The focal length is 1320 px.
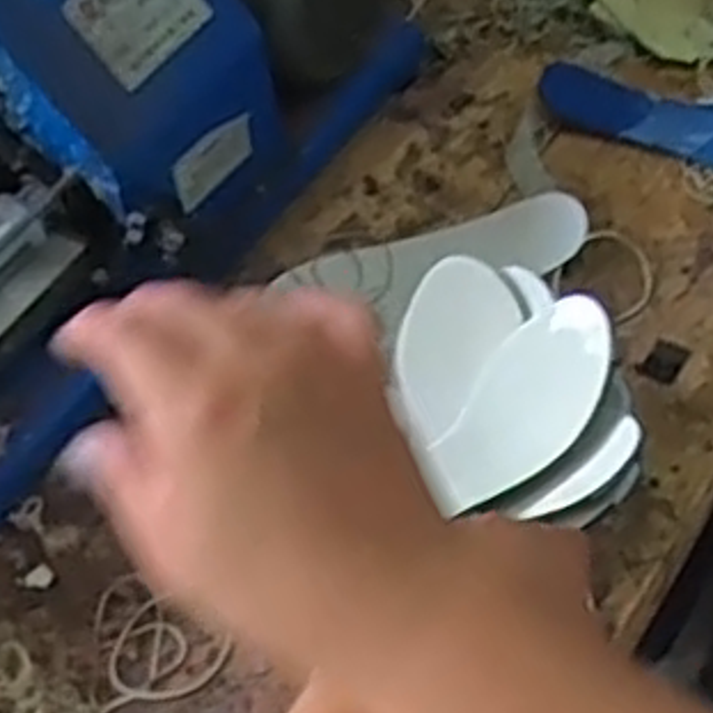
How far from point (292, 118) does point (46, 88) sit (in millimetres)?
203

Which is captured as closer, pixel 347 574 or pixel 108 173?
pixel 347 574

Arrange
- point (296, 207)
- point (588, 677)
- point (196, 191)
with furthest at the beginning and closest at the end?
1. point (296, 207)
2. point (196, 191)
3. point (588, 677)

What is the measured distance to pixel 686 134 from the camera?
96.6cm

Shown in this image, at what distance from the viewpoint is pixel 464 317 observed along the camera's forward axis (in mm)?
760

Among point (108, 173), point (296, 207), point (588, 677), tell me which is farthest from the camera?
point (296, 207)

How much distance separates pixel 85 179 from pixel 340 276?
0.642ft

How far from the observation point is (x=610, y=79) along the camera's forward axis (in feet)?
3.304

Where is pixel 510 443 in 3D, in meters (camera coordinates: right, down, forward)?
(0.084, 0.048, 0.715)

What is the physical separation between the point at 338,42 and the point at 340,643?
64.9cm

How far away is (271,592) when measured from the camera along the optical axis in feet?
1.121

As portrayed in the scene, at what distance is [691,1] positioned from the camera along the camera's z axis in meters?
1.038

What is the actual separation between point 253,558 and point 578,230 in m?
0.582

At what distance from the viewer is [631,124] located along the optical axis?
0.975 m

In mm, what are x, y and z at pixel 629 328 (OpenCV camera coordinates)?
(183, -19, 870)

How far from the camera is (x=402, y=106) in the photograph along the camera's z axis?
101.3cm

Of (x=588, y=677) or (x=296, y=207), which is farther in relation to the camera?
(x=296, y=207)

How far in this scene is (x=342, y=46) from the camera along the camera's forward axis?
0.923m

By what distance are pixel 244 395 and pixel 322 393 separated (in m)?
0.026

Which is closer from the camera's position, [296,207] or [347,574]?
[347,574]

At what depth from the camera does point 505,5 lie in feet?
3.452

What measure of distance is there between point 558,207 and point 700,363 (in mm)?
144

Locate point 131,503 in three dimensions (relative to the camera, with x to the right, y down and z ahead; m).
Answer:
(-0.061, 0.040, 0.369)
